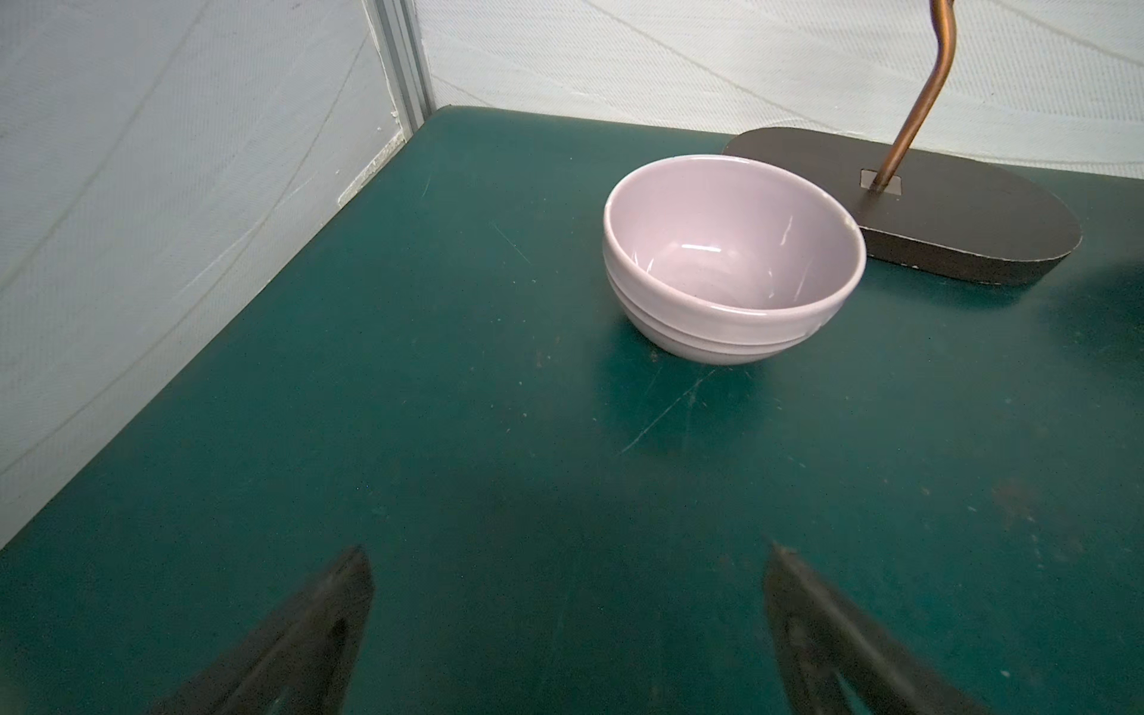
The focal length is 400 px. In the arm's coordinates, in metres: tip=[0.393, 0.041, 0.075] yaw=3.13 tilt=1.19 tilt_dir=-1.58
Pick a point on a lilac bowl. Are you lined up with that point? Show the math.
Lilac bowl: pixel (733, 260)
Spot straight below the gripper: (570, 626)
Error right in the image ~ 0.096 m
Error up in the image ~ 0.162 m
Image right, in the arm's axes = (cos(yaw), sin(yaw)) = (cos(3.13), sin(3.13)) = (-1.000, 0.012)
Image up, in the arm's axes = (-sin(yaw), cos(yaw)) = (-0.012, -1.000)
Move = error right * image right + error up * image up = 0.096 * (-1.000, 0.012) + 0.162 * (-0.012, -1.000) = (-0.098, -0.161) m
New position = tip + move = (0.393, 0.041) + (-0.098, -0.161) = (0.295, -0.120) m
Distance to move = sqrt((-0.098)**2 + (-0.161)**2) = 0.188 m
Lined up (within 0.02 m)? 0.188 >= 0.02, so no
